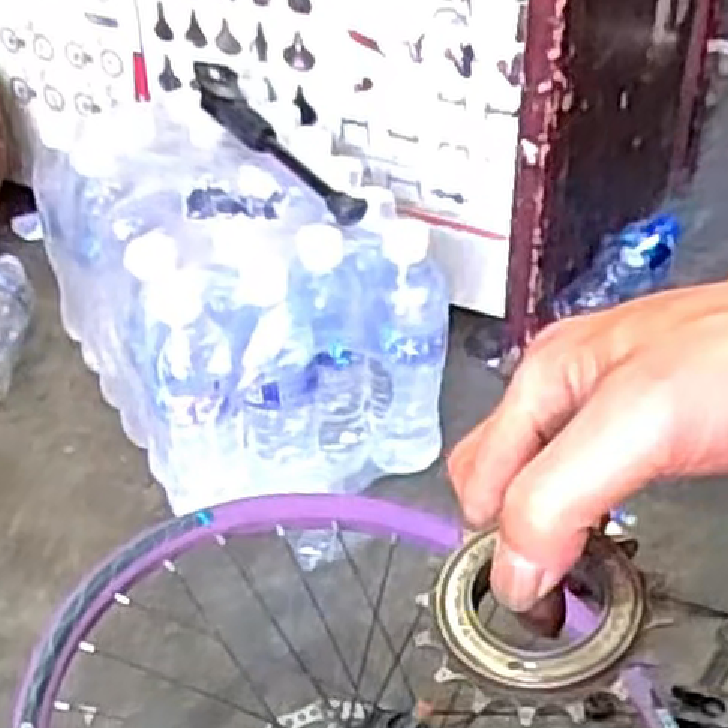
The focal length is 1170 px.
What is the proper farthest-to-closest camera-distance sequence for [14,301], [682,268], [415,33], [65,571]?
1. [682,268]
2. [14,301]
3. [415,33]
4. [65,571]

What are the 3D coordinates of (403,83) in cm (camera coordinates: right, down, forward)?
(3.5, -24.2, 107.6)

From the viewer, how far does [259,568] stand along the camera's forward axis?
35.86 inches

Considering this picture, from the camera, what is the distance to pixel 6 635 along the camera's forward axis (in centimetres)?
84.9

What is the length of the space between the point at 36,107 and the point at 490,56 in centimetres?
54.1

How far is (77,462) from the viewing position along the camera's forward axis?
1010 millimetres

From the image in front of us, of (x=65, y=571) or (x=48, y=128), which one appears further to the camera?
(x=48, y=128)

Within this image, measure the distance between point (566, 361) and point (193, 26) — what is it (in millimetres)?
914

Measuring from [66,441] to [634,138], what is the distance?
0.628 metres

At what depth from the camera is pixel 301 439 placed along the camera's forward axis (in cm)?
92.2

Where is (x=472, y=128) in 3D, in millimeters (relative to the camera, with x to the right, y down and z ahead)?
(96, -203, 1071)

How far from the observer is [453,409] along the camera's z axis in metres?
1.100

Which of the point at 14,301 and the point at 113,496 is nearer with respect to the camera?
the point at 113,496

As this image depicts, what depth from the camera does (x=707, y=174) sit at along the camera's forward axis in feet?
4.808

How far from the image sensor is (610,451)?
288 mm

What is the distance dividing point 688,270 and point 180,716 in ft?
2.648

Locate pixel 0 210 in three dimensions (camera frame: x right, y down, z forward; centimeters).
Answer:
(-41.9, -17.1, 139.2)

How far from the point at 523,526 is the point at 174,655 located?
605 millimetres

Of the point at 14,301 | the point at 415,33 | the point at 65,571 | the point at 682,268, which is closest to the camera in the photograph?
the point at 65,571

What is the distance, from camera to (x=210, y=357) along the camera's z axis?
0.851 m

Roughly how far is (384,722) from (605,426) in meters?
0.393

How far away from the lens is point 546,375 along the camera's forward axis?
0.332 m

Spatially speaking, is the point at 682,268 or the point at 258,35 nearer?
the point at 258,35
